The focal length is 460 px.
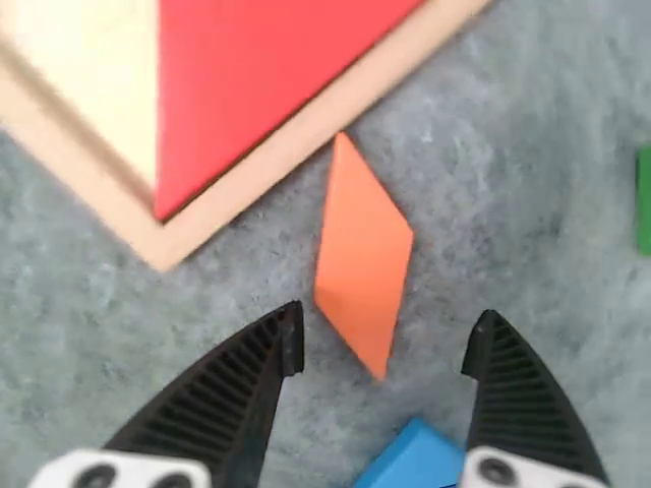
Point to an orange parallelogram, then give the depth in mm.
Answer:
[362, 266], 132 mm

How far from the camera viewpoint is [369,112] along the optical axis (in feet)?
0.43

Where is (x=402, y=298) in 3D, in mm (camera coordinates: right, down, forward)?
(21, 17, 146)

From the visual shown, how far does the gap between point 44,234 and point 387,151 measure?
0.320 feet

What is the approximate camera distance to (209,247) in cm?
13.3

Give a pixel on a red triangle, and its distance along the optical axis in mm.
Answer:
(254, 71), 114 mm

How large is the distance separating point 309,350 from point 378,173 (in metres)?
0.06

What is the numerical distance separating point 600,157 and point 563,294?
0.05m

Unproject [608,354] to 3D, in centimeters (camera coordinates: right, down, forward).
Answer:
(9.8, 3.9, 16.4)

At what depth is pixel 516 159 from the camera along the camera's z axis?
0.14 metres

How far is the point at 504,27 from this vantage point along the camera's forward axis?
0.432ft

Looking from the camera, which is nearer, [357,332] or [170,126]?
[170,126]

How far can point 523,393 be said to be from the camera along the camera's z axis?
9.3 cm

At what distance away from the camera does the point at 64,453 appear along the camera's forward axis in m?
0.14

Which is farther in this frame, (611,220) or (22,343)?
(611,220)

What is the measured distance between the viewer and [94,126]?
11.5 cm

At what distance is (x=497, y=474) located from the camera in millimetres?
73

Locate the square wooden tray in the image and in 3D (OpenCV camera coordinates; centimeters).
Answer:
(306, 137), at (-0.7, -2.8, 12.2)

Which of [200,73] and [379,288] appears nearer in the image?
[200,73]

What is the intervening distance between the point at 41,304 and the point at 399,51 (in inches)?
4.71
